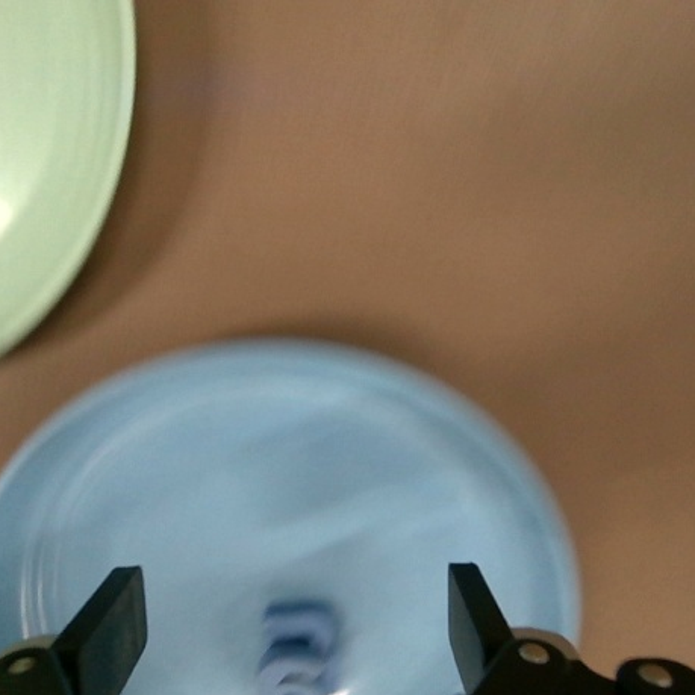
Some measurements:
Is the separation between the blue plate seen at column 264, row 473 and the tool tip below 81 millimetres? Yes
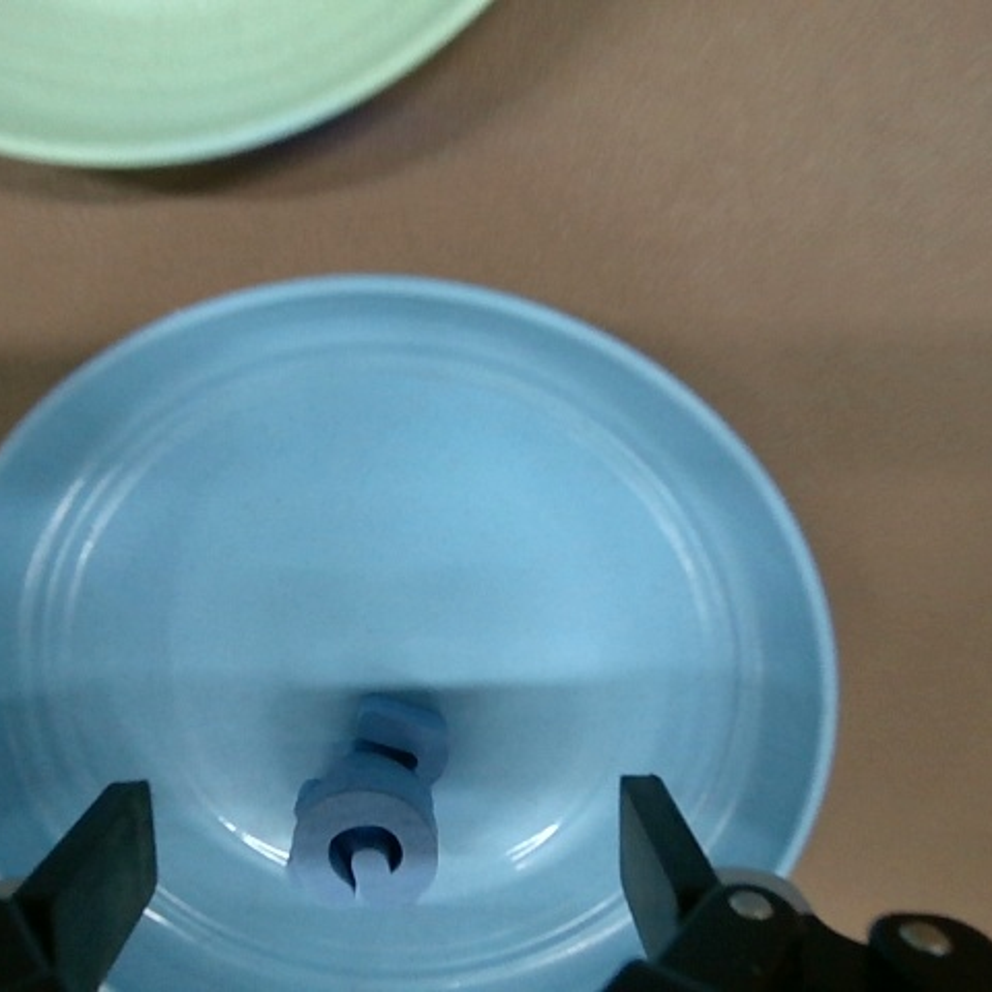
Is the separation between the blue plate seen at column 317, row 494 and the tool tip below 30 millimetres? No
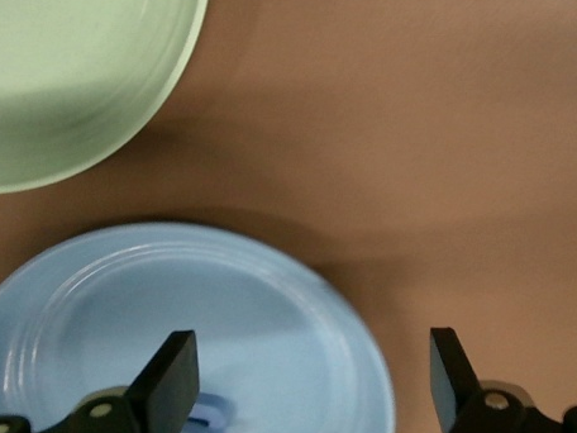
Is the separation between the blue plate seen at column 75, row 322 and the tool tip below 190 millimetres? Yes
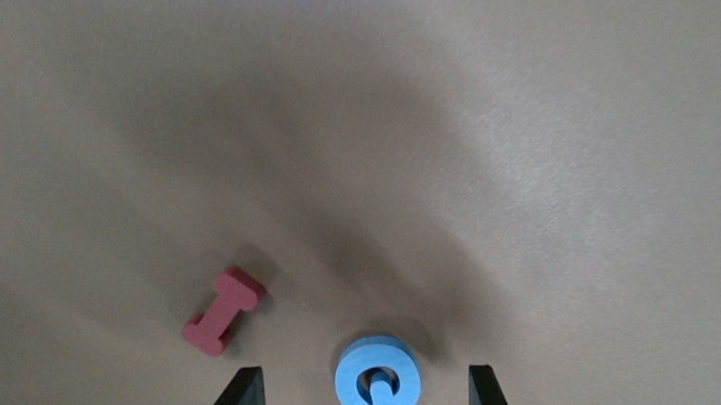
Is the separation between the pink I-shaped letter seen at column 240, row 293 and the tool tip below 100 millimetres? Yes
